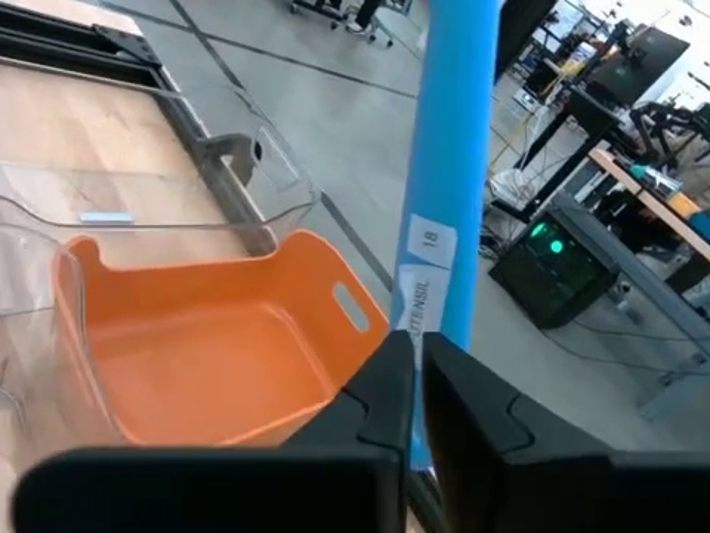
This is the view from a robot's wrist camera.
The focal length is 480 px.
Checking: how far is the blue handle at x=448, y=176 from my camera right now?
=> ~3.6 inches
